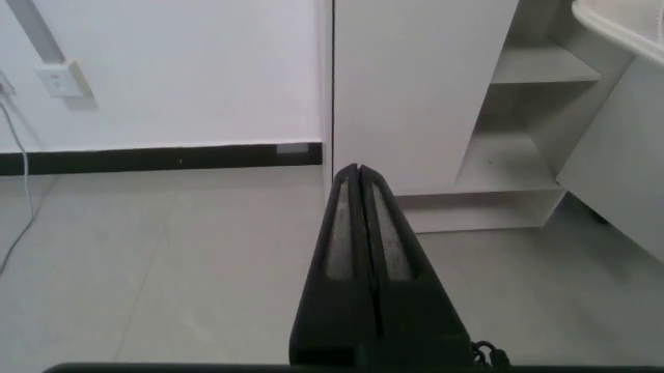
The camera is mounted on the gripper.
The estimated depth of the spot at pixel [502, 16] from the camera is 42.3 cm.
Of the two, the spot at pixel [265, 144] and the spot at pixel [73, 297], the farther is the spot at pixel [265, 144].
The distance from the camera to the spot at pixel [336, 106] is 48.5 cm.
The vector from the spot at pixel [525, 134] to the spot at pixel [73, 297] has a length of 95.6 cm.
